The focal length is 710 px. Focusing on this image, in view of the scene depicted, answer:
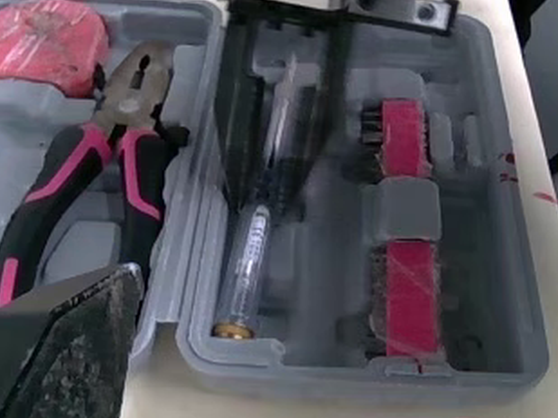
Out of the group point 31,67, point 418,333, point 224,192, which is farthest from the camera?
point 31,67

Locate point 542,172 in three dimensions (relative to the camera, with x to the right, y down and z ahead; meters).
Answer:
(0.114, -0.015, 0.299)

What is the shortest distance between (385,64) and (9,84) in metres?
0.165

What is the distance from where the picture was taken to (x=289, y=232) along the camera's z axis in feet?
0.864

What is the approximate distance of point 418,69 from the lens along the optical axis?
32.7cm

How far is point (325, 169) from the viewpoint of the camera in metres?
0.284

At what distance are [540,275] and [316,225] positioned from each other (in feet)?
0.285

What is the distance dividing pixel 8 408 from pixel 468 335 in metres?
0.196

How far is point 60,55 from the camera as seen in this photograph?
0.313 m

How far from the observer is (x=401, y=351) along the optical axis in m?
0.220

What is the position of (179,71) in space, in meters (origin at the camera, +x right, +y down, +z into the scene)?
(-0.042, -0.058, 0.307)

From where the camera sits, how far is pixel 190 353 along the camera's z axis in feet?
0.724

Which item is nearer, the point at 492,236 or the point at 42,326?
the point at 42,326

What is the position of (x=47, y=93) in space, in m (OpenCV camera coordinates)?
(-0.095, -0.048, 0.300)

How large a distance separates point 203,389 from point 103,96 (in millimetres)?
128

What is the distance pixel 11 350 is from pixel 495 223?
214 millimetres

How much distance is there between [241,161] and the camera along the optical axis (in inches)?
9.83

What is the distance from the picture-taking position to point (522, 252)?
243 mm

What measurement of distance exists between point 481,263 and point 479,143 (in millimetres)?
55

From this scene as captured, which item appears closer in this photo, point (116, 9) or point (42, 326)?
point (42, 326)

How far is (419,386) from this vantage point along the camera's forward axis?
214 mm

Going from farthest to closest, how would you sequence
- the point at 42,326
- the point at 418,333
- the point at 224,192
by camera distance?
the point at 224,192 → the point at 418,333 → the point at 42,326

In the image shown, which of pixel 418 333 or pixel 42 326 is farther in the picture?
pixel 418 333
